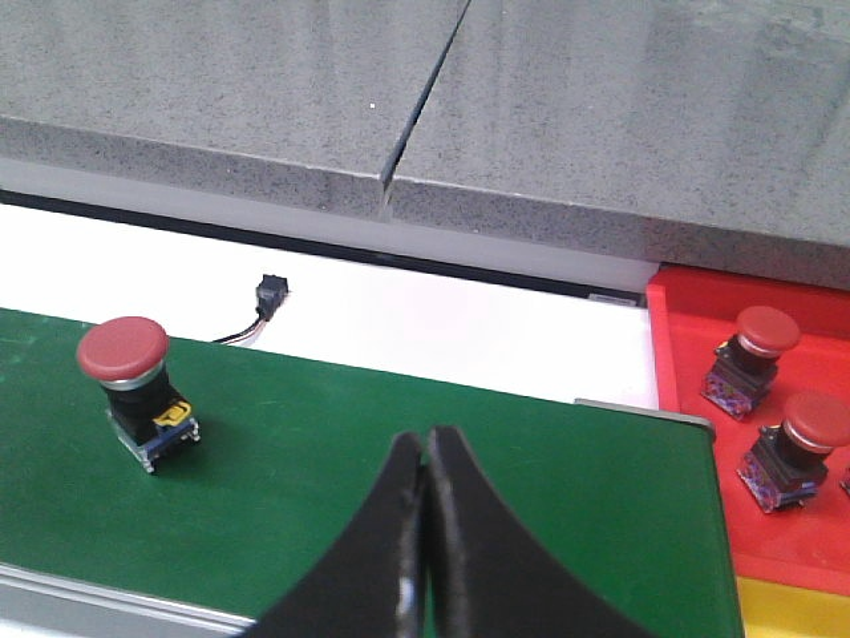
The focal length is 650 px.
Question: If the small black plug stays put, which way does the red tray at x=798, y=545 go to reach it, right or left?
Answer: left

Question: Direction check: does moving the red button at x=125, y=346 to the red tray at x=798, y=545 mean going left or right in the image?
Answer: right

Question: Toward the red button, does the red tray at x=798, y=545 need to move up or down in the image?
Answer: up

